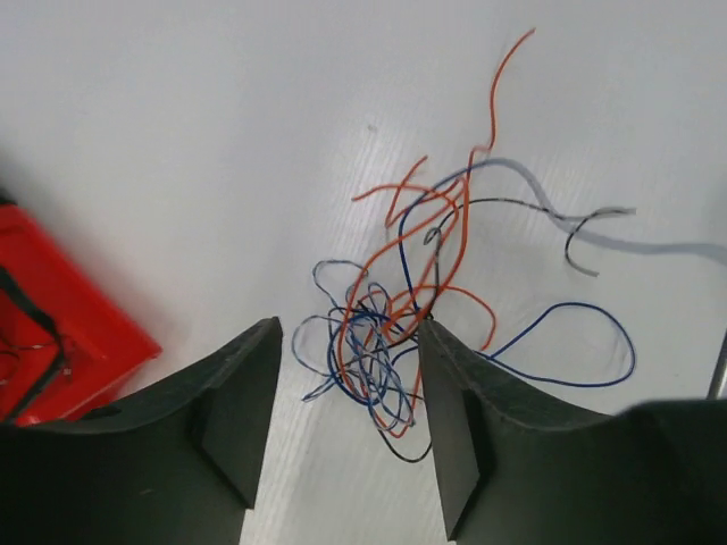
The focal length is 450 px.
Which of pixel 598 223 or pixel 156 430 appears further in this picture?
pixel 598 223

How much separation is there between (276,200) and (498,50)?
0.542 ft

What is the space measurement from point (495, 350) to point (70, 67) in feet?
1.042

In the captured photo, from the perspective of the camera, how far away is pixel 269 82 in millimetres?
275

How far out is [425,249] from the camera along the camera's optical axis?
26.5 cm

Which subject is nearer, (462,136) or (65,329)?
(65,329)

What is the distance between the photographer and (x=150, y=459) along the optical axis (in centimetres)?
6.3

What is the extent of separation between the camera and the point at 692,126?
26.6 centimetres

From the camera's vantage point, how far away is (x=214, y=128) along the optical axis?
0.274m

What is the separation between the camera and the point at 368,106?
0.272m

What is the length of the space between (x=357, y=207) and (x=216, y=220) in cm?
8.6

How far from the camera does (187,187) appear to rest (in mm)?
272

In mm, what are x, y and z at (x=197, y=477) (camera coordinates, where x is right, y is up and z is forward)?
(-31, -36, 80)

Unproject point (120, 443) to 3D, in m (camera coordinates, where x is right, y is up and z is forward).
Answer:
(-0.031, -0.021, 0.056)

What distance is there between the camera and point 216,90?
0.904 ft

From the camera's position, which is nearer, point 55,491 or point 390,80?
point 55,491

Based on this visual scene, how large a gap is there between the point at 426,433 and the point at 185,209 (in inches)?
7.74

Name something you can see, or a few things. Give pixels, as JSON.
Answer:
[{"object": "cables", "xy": [375, 329]}]
